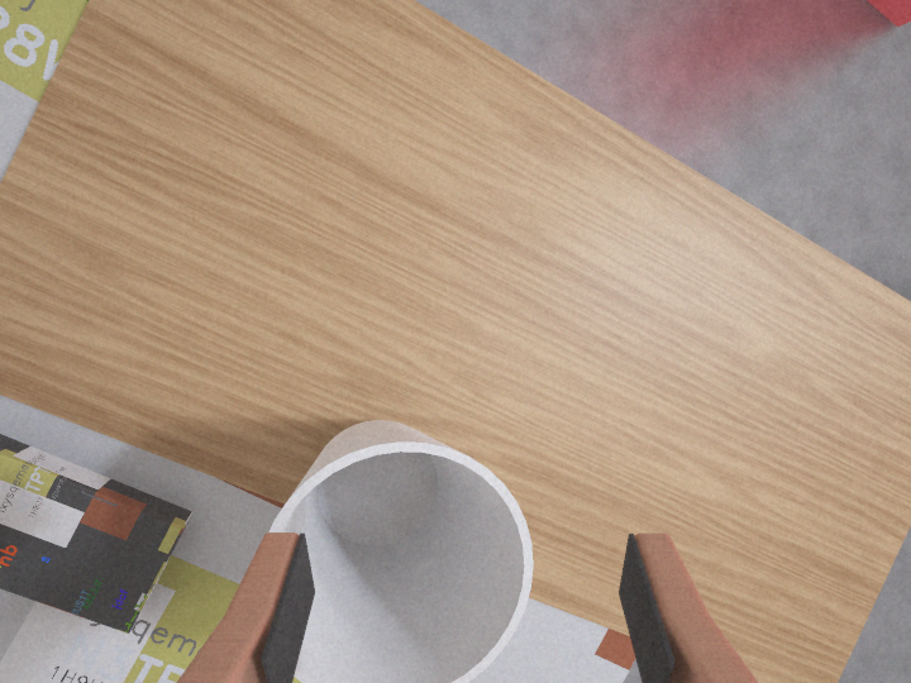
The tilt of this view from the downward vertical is 13 deg.
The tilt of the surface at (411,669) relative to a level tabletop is 82 deg.
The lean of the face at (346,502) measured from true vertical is 90 deg.
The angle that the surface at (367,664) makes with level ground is 82 deg.
